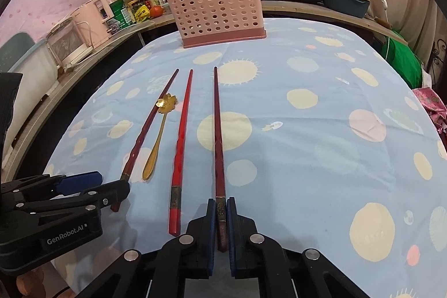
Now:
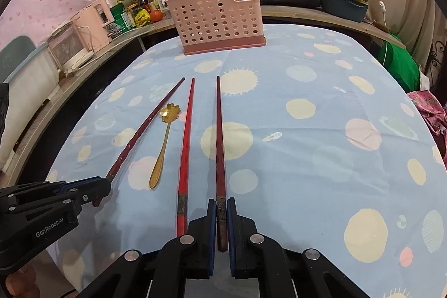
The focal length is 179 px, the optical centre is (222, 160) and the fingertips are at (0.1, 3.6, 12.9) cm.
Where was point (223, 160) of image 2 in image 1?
[221, 156]
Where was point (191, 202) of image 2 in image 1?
[186, 194]
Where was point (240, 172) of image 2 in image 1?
[237, 162]
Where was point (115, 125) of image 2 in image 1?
[112, 118]
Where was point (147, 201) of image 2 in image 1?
[140, 193]
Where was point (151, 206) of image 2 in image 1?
[144, 199]
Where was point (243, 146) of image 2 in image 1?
[241, 136]
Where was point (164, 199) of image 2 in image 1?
[157, 191]
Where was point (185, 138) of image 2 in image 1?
[180, 128]
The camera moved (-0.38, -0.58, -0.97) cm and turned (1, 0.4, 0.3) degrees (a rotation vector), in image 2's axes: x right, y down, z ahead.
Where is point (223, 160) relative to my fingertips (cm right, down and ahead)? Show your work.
In image 1: (221, 156)
Lens distortion: small
Corrected for the turn = (221, 156) rotated by (-1, -0.4, -0.3) degrees = (220, 159)
Disparity in x = 220 - 223 = -3 px, too small to triangulate
Estimated depth ≈ 15.9 cm
Right of the camera = (x - centre x) * depth / focal length = (223 - 222) * 15.9 / 179 = 0.1 cm
Down from the camera = (y - centre y) * depth / focal length = (160 - 160) * 15.9 / 179 = 0.0 cm
From the fingertips = (right, down, depth) - fingertips = (0.1, 0.0, 15.9) - (0.1, 3.6, 12.9) = (0.0, -3.6, 3.0) cm
Would closing now pinch that exact spot? no
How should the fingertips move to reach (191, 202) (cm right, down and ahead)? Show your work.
In image 1: (186, 194)
Lens distortion: small
Corrected for the turn = (186, 194) rotated by (-1, -0.4, -0.3) degrees = (185, 197)
Disparity in x = 185 - 191 = -6 px, too small to triangulate
Estimated depth ≈ 14.9 cm
Right of the camera = (x - centre x) * depth / focal length = (191 - 222) * 14.9 / 179 = -2.6 cm
Down from the camera = (y - centre y) * depth / focal length = (202 - 160) * 14.9 / 179 = 3.5 cm
From the fingertips = (right, down, depth) - fingertips = (-2.6, 3.5, 14.9) - (0.1, 3.6, 12.9) = (-2.7, -0.1, 2.0) cm
Would closing now pinch that exact spot? no
